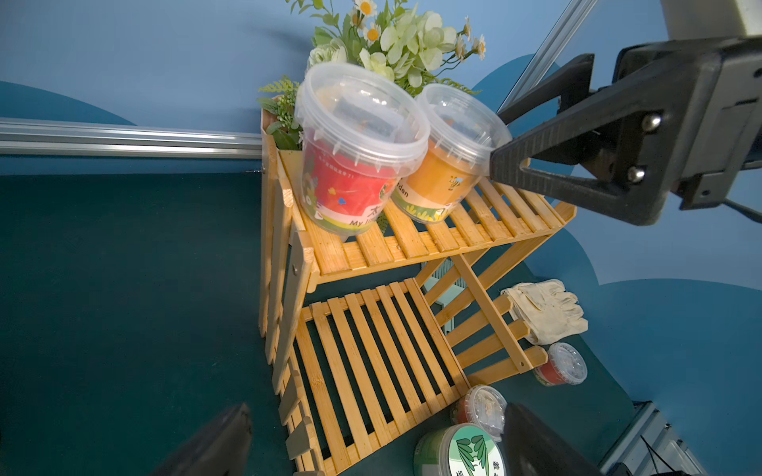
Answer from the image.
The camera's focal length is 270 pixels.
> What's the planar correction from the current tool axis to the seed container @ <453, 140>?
right by 4.4 cm and up by 7.6 cm
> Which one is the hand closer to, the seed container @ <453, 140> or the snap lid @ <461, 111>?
the seed container
